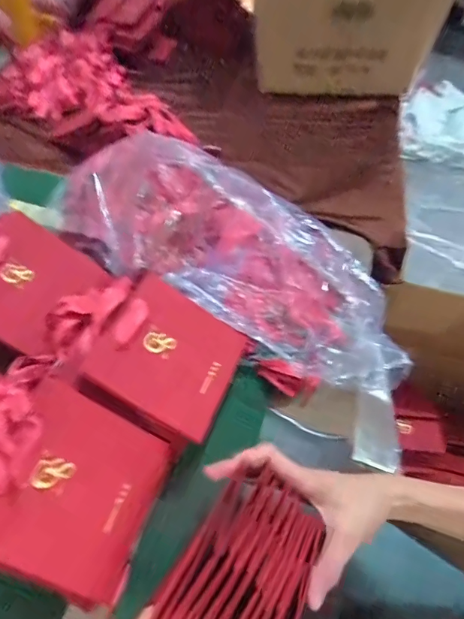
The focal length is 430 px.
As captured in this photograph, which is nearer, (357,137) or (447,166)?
(357,137)

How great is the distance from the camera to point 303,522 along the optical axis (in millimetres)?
328

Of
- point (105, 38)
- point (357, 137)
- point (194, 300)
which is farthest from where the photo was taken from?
point (105, 38)

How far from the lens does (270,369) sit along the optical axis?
528mm

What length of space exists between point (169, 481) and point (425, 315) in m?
0.56

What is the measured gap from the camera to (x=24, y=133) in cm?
86.7

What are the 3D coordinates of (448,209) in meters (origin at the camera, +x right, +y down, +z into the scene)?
(0.755, -0.349, 1.500)

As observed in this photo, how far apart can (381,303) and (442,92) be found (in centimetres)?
144.5

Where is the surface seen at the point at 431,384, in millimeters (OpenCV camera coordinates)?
(394, 149, 850)

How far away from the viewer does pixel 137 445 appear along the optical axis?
41.7 cm

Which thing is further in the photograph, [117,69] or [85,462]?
[117,69]

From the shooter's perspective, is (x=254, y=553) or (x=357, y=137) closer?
(x=254, y=553)

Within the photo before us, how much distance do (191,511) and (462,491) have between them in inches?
10.15

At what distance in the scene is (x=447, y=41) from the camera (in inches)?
59.49

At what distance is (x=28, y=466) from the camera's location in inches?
14.02

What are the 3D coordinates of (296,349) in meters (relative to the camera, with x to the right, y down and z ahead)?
(0.084, 0.052, 0.557)

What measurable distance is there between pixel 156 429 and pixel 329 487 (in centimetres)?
17.3

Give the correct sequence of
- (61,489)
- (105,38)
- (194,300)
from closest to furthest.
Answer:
(61,489)
(194,300)
(105,38)

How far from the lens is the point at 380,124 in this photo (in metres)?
0.83

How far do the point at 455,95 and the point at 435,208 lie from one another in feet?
1.59

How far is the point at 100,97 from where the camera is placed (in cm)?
93.7

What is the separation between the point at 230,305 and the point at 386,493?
0.833 feet

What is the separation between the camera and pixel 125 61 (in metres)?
1.10
